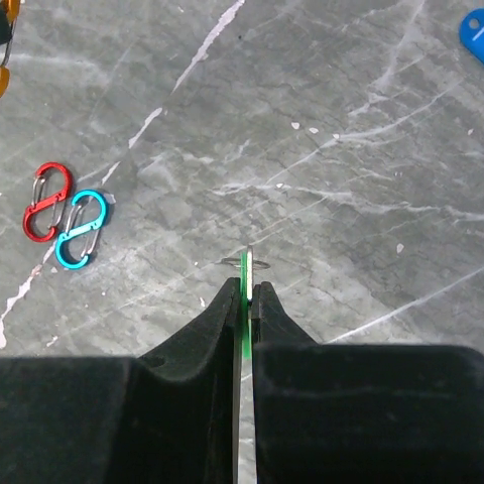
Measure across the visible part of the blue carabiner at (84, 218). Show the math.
Real size ~ 5.1 cm
Edge pixels: (67, 267), (95, 191)
Size in the image = sqrt((95 - 67)**2 + (267 - 191)**2) = 81 px
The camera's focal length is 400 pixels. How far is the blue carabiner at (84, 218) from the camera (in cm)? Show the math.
Distance = focal length * real size / size in the image = 400 * 5.1 / 81 = 25.2 cm
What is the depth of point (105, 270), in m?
0.25
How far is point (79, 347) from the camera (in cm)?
25.7
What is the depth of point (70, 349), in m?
0.26
